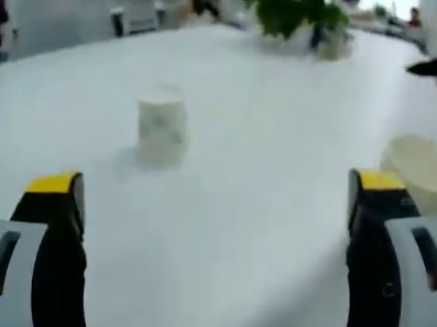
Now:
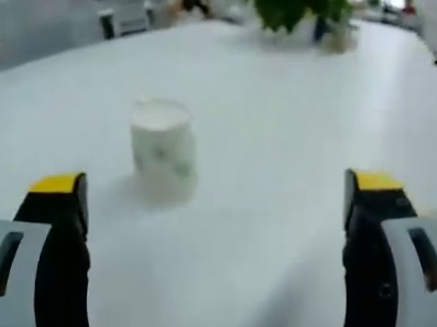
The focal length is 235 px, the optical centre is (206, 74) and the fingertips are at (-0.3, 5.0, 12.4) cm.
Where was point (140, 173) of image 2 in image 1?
[144, 147]
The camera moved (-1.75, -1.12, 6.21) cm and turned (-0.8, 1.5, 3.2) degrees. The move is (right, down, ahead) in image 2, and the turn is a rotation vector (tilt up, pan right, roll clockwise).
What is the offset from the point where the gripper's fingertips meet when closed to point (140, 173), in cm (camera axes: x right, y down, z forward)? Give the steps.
Same point in image 1: (144, 147)
Lens distortion: too large to triangulate
Depth ~ 19.0 cm
Right of the camera ~ -5.9 cm
Down from the camera ~ 8.8 cm
From the fingertips = (right, down, depth) - fingertips = (-5.9, 8.8, 19.0) - (-0.3, 5.0, 12.4) = (-5.6, 3.8, 6.6) cm
Is that point where the fingertips would close? no
